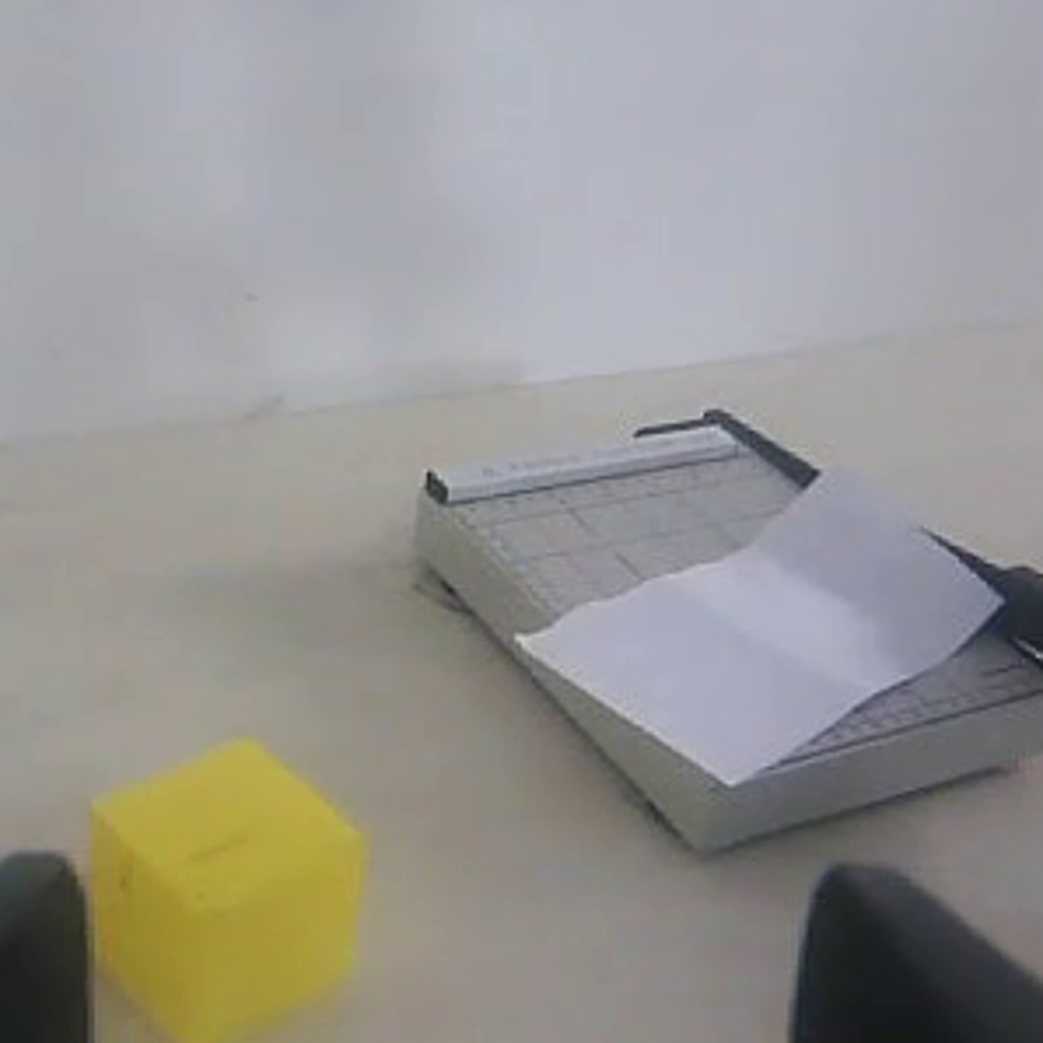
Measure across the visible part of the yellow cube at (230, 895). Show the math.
True size ≈ 8.5 cm
Edges: (175, 766), (282, 1017)
Size in pixels = √((282 − 175)² + (1017 − 766)²) = 273 px
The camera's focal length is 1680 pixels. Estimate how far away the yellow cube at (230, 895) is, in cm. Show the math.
Depth = focal length × true size / size in pixels = 1680 × 8.5 / 273 = 52.3 cm
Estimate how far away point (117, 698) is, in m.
0.658
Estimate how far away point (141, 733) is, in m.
0.641
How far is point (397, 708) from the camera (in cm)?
67.2
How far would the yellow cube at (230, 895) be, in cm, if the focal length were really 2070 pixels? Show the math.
Depth = focal length × true size / size in pixels = 2070 × 8.5 / 273 = 64.5 cm
